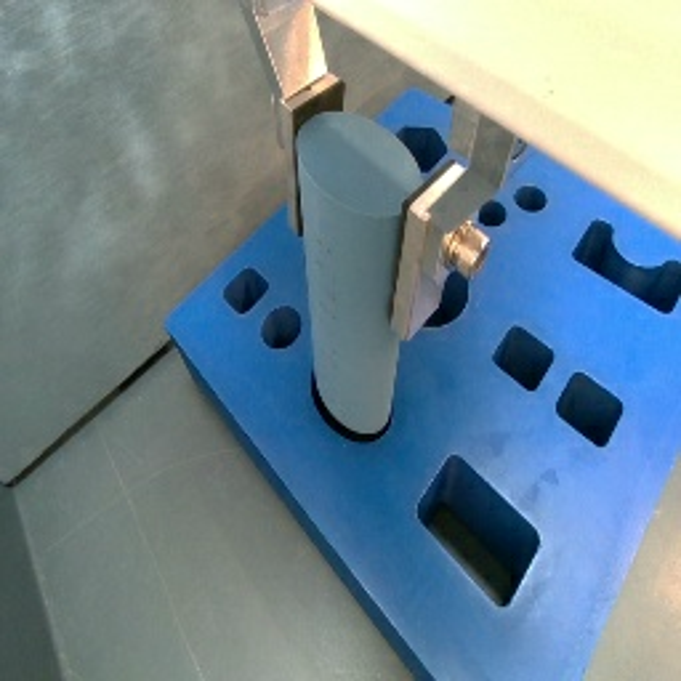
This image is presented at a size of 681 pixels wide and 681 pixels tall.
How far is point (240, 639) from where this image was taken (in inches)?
8.06

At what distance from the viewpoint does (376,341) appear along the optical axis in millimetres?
147

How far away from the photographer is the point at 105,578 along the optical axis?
22.6cm

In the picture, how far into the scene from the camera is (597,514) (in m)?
0.165

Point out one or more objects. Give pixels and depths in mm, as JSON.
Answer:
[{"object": "blue board", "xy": [341, 522], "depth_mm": 176}]

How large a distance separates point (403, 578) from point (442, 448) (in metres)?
0.046

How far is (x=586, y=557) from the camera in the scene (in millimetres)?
158

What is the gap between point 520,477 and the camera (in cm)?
17.5

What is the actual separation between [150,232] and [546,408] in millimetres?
256

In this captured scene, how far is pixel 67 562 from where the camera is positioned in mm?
233

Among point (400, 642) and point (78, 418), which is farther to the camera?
point (78, 418)

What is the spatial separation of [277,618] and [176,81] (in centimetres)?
26.7

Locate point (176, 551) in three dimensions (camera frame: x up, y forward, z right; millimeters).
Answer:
(-86, 229, -86)

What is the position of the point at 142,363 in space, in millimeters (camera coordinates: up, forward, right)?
(-10, 285, -130)

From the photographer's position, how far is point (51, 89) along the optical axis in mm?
260

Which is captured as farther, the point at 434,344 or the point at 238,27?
the point at 238,27

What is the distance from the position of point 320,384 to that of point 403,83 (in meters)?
0.267

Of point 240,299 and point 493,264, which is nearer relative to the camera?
point 493,264
